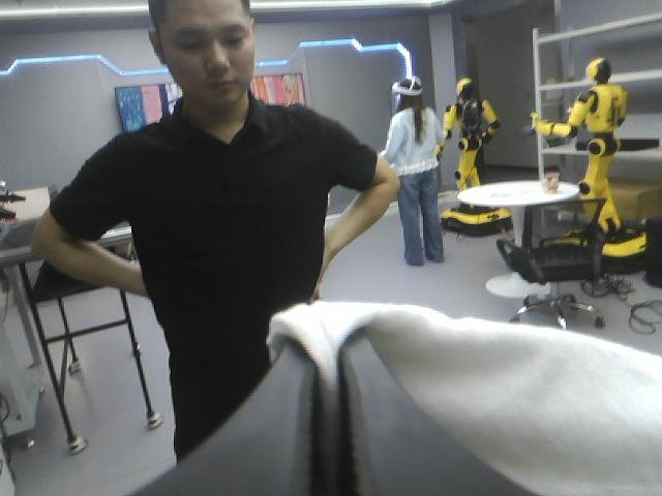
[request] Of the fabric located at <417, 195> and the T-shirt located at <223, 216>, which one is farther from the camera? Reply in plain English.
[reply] Of the T-shirt located at <223, 216> and the fabric located at <417, 195>, the camera is farther from the fabric.
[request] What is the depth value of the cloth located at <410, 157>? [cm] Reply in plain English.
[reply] The camera is separated from the cloth located at <410, 157> by 382.0 centimetres.
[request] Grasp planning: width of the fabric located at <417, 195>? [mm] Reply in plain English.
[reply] Side to side, the width of the fabric located at <417, 195> is about 302 millimetres.
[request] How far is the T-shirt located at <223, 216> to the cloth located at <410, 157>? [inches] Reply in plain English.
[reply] As the crow flies, the T-shirt located at <223, 216> to the cloth located at <410, 157> is 119.7 inches.
